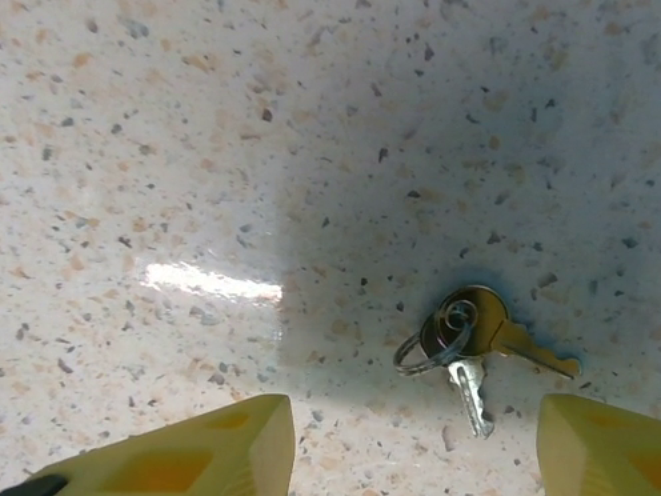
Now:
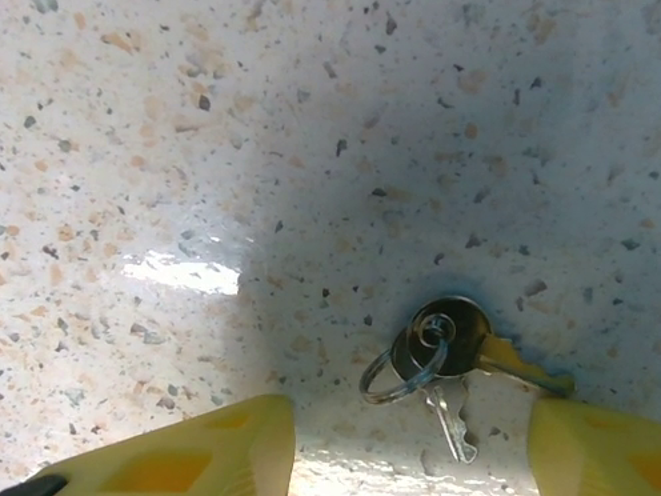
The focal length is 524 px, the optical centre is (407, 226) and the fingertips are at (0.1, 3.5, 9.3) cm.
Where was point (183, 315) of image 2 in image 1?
[237, 299]
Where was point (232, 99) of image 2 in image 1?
[291, 112]
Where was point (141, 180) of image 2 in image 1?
[208, 180]
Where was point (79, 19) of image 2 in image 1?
[165, 44]
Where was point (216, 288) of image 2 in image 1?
[267, 276]
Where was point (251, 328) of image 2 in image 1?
[296, 312]
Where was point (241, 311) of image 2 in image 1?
[288, 296]
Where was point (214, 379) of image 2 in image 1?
[260, 358]
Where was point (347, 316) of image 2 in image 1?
[381, 302]
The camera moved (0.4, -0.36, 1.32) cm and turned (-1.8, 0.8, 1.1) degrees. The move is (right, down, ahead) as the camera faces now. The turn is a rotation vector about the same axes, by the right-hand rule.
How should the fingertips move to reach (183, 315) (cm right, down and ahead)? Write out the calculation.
Match in image 1: (237, 299)
Lens distortion: small
Without the rotation = (237, 299) rotated by (1.8, -0.8, -1.1) degrees = (231, 286)
Parallax in x = 231 - 183 = 48 px
Pixels from centre = 231 - 407 = -176 px
Depth = (focal length × move right - pixels from centre × move ahead) / parallax = (524 × 0.4 - (-176) × 1.32) / 48 = (209.6 - (-232.32)) / 48 = 441.92 / 48 = 9.2 cm
Right of the camera = (x - centre x) × depth / focal length = (183 - 407) × 9.2 / 524 = -3.9 cm
Down from the camera = (y - centre y) × depth / focal length = (315 - 226) × 9.2 / 524 = 1.6 cm
From the fingertips = (right, down, depth) - fingertips = (-3.9, 1.6, 9.2) - (0.1, 3.5, 9.3) = (-4.0, -1.9, -0.1) cm
Is that point where the fingertips would close? maybe
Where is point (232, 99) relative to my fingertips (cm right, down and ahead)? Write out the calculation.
Match in image 1: (291, 112)
Lens distortion: small
Without the rotation = (291, 112) rotated by (1.8, -0.8, -1.1) degrees = (280, 97)
Parallax in x = 280 - 232 = 48 px
Pixels from centre = 280 - 407 = -127 px
Depth = (focal length × move right - pixels from centre × move ahead) / parallax = (524 × 0.4 - (-127) × 1.32) / 48 = (209.6 - (-167.64)) / 48 = 377.24 / 48 = 7.9 cm
Right of the camera = (x - centre x) × depth / focal length = (232 - 407) × 7.9 / 524 = -2.6 cm
Down from the camera = (y - centre y) × depth / focal length = (99 - 226) × 7.9 / 524 = -1.9 cm
From the fingertips = (right, down, depth) - fingertips = (-2.6, -1.9, 7.9) - (0.1, 3.5, 9.3) = (-2.7, -5.4, -1.4) cm
Is that point where the fingertips would close? no
